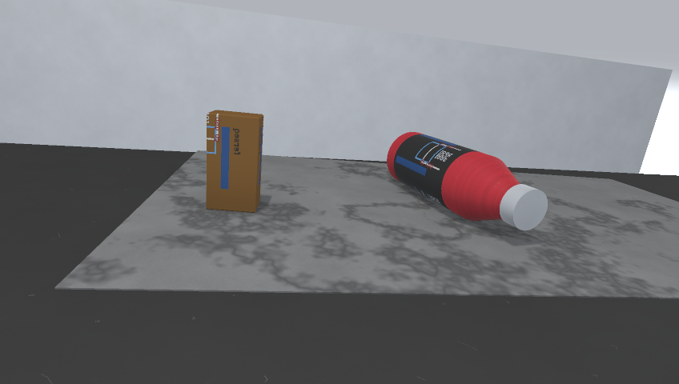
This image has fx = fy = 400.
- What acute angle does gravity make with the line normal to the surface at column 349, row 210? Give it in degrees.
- about 0°
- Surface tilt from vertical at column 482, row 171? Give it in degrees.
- about 46°
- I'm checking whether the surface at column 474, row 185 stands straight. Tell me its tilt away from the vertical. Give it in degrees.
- about 18°
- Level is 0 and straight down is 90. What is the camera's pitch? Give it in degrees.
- about 16°
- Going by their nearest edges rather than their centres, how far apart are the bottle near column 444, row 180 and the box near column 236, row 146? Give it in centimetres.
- about 14 cm
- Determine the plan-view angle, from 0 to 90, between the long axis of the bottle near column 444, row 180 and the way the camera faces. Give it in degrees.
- about 22°
